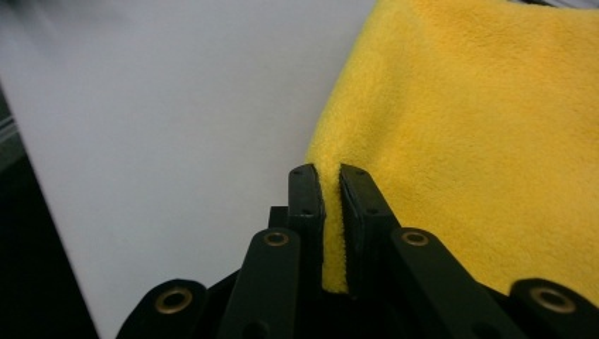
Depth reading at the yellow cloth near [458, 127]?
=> around 142 millimeters
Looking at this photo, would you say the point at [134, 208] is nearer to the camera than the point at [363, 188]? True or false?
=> false
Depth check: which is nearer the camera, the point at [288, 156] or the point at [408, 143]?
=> the point at [408, 143]
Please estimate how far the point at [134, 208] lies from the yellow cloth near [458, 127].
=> around 172 millimeters
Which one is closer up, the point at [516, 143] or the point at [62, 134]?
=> the point at [516, 143]
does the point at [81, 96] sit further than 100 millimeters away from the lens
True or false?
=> true
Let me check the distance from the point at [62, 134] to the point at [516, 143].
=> around 257 millimeters
